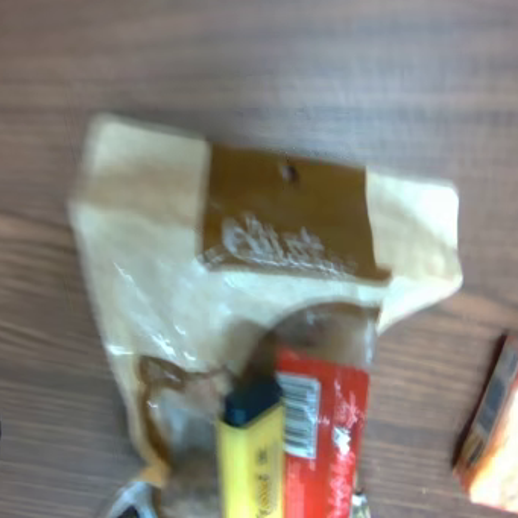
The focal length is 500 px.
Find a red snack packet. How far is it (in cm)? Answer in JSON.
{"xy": [324, 386], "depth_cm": 17.8}
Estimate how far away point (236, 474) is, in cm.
17.4
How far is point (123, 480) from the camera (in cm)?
23.8
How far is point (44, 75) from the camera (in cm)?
20.7
